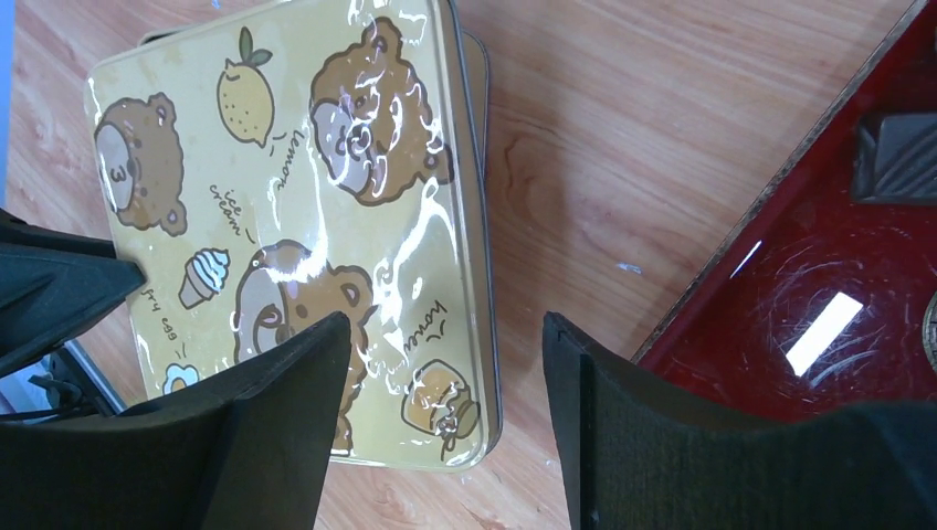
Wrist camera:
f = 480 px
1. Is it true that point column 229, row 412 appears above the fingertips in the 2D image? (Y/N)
N.
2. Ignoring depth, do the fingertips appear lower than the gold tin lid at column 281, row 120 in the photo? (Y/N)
Y.
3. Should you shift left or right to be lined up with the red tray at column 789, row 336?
right
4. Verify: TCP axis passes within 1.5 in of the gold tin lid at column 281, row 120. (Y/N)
N.
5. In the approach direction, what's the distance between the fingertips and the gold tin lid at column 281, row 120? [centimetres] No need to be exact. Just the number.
7
